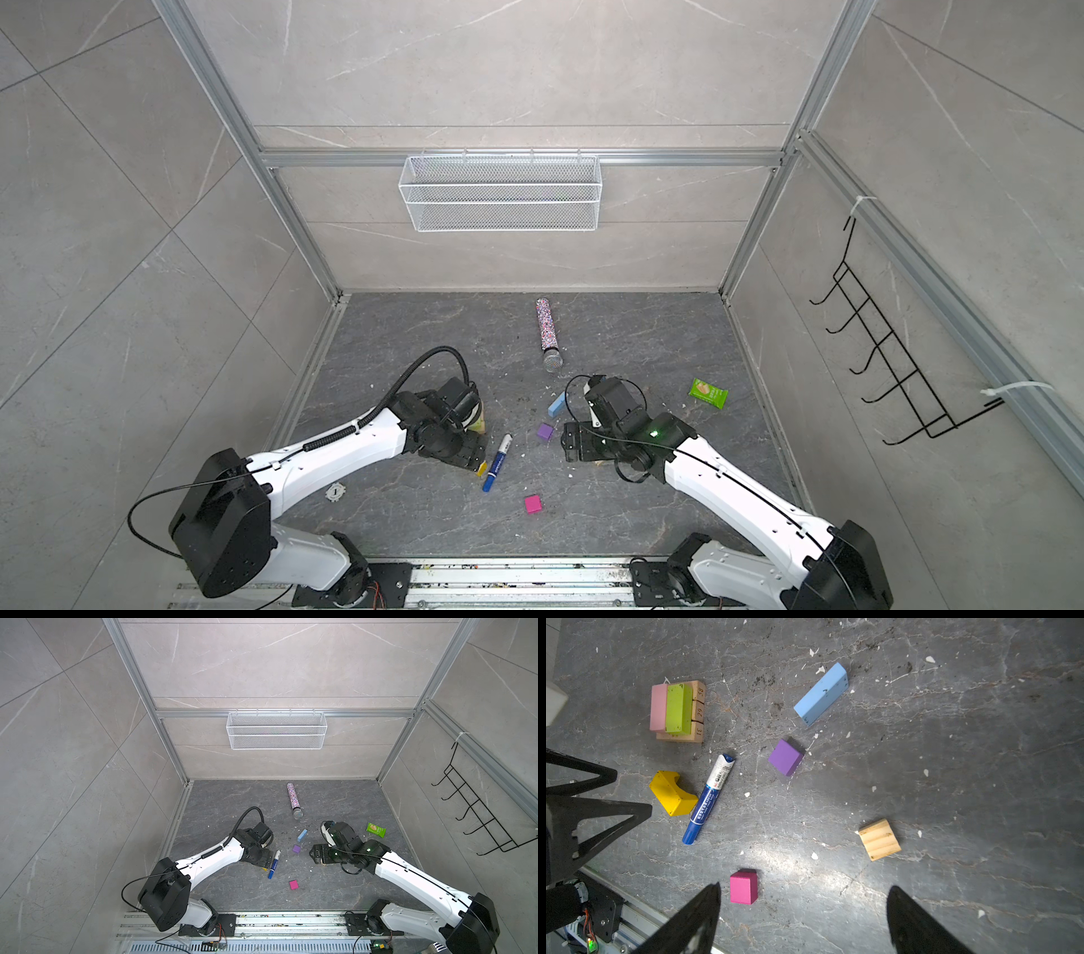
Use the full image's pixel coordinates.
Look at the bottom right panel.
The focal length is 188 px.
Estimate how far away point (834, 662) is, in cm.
21.6
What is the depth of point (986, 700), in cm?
17.1
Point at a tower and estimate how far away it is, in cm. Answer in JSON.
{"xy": [677, 711], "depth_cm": 24.8}
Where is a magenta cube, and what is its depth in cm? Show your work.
Position in the image: (743, 887)
Edge pixels: (730, 886), (757, 886)
Span in the image = 757 − 730 = 27 px
Actual span ≈ 3.4 cm
Distance = focal length × actual span / span in the image = 188 × 3.4 / 27 = 23.7 cm
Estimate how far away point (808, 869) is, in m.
0.218
